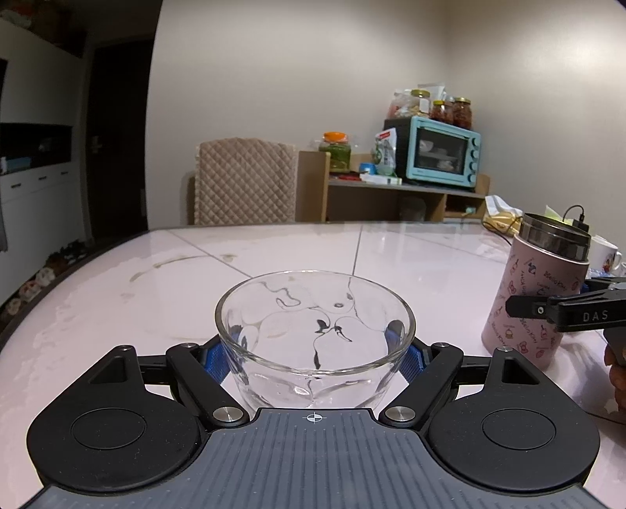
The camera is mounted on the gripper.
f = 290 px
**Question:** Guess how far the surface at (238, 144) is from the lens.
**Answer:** ~44.0in

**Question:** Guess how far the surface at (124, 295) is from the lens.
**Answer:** ~11.2in

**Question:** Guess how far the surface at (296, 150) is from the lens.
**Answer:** ~47.7in

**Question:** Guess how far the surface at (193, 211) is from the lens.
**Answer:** ~50.5in

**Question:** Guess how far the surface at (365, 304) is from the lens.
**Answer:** ~5.5in

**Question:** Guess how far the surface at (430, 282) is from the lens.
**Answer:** ~15.2in

